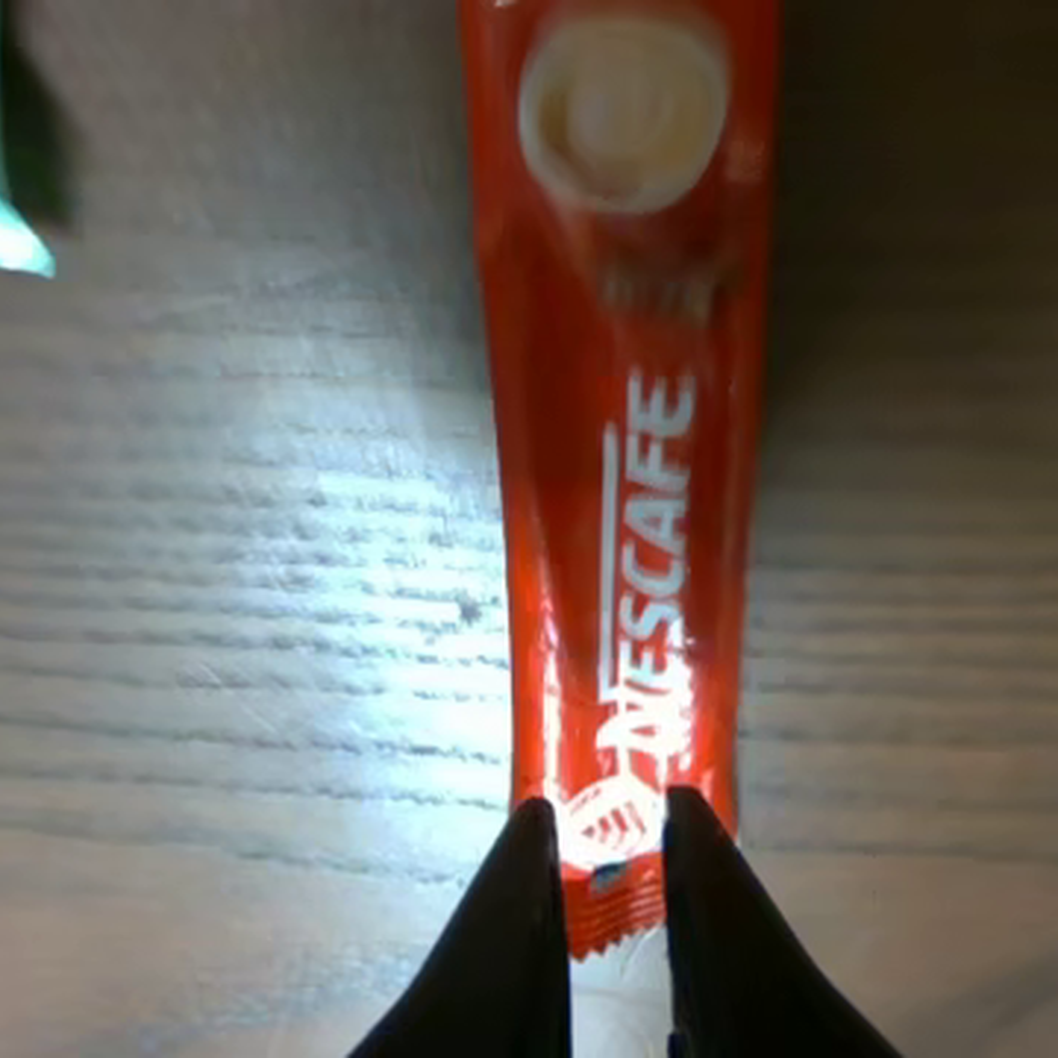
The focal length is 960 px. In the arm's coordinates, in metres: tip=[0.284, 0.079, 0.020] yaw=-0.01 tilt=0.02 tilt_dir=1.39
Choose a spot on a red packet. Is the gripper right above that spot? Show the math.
Red packet: pixel (618, 86)
Where the gripper would land: (586, 755)
Gap right in the image ≈ 0.003 m
Gap up in the image ≈ 0.072 m
Image right, in the arm's axes = (cos(yaw), sin(yaw)) = (cos(-0.01), sin(-0.01)) = (1.000, -0.010)
Image up, in the arm's axes = (-sin(yaw), cos(yaw)) = (0.010, 1.000)
Move = gap right * image right + gap up * image up = 0.003 * (1.000, -0.010) + 0.072 * (0.010, 1.000) = (0.004, 0.072) m
New position = tip + move = (0.284, 0.079) + (0.004, 0.072) = (0.288, 0.151) m
Distance to move = sqrt(0.004^2 + 0.072^2) = 0.072 m
Lined up (within 0.02 m)? 0.072 >= 0.02, so no
